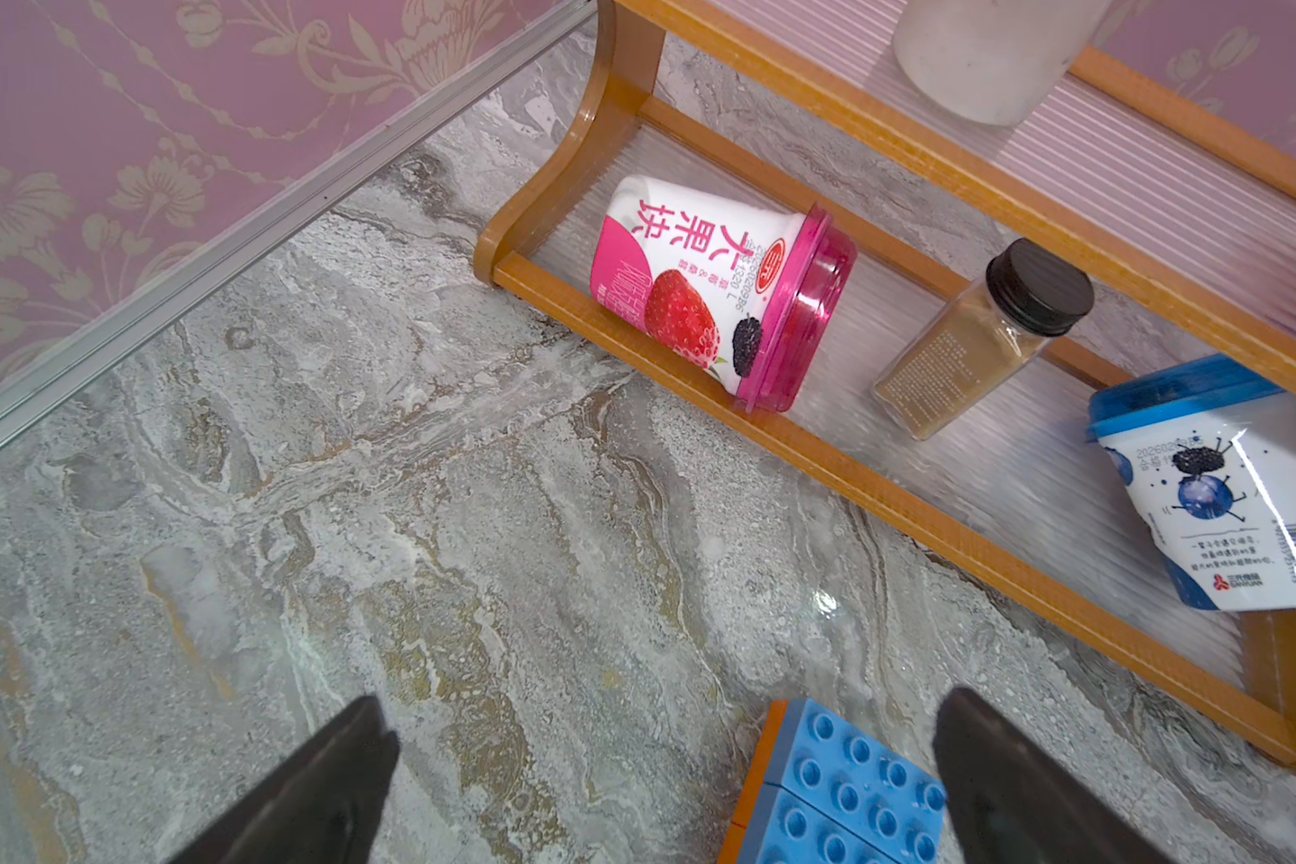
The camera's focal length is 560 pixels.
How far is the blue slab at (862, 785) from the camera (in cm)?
20.3
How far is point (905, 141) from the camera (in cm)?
19.7
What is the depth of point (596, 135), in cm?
33.7
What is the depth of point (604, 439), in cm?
29.6
